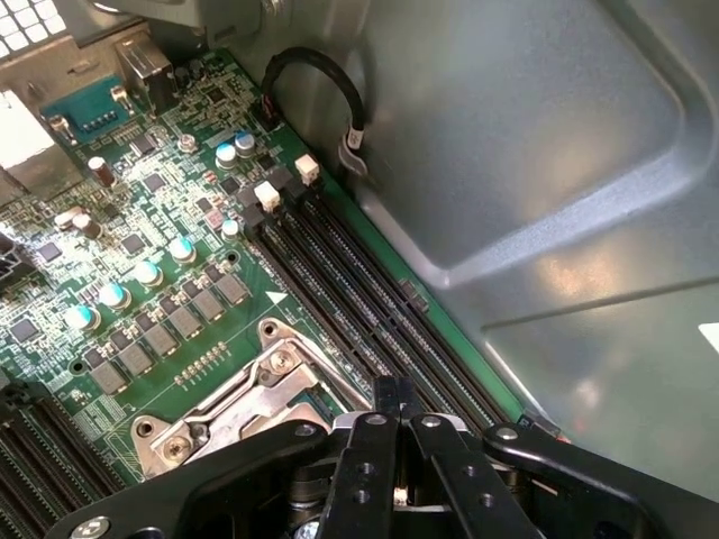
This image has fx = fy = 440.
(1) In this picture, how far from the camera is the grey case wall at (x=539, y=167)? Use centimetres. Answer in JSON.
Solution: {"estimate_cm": 11}
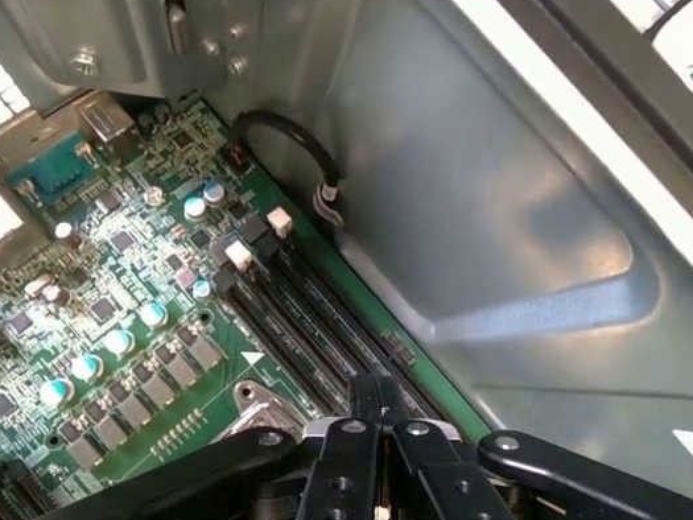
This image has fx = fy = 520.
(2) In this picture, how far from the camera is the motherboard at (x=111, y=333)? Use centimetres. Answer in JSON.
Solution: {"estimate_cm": 18}
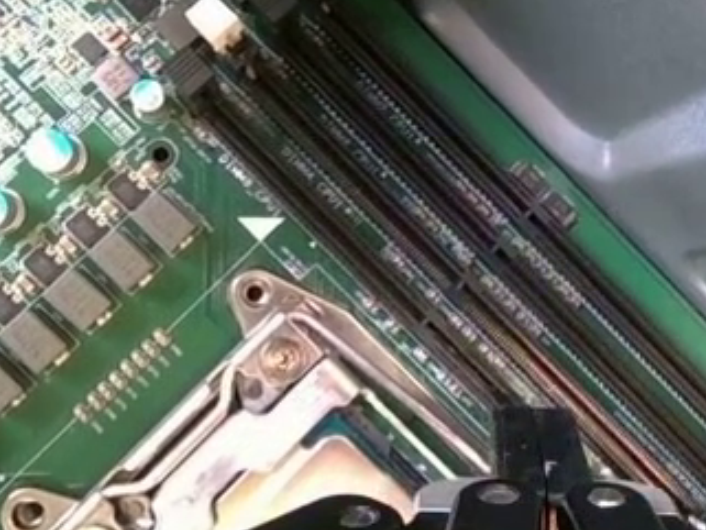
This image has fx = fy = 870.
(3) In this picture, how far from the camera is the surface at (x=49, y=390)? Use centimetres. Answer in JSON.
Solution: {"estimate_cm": 17}
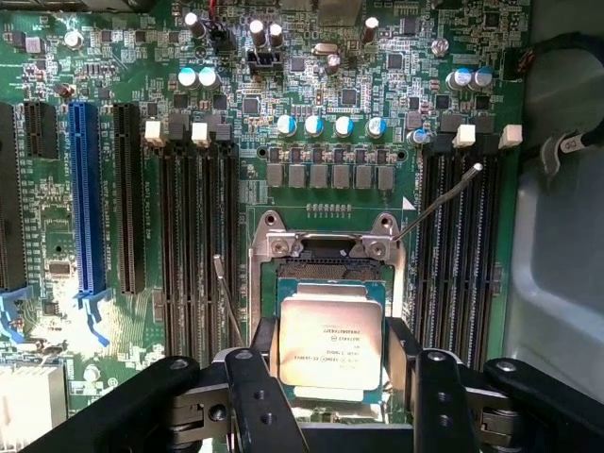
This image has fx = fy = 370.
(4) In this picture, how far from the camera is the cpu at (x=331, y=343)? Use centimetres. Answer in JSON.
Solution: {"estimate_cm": 14}
